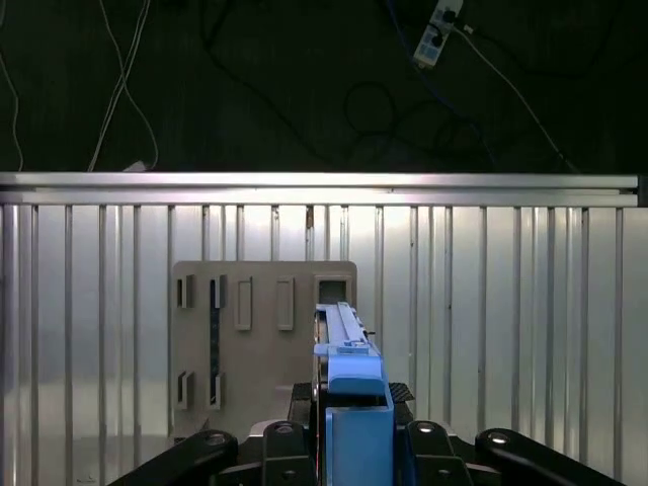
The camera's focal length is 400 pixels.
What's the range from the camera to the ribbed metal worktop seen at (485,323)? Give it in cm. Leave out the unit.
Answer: 45.9
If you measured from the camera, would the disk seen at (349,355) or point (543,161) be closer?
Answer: disk seen at (349,355)
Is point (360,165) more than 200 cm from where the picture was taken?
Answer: No.
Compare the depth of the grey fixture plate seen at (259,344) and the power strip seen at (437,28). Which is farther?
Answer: power strip
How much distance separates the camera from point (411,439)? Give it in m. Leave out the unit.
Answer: 0.109
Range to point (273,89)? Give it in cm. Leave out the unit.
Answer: 127.8
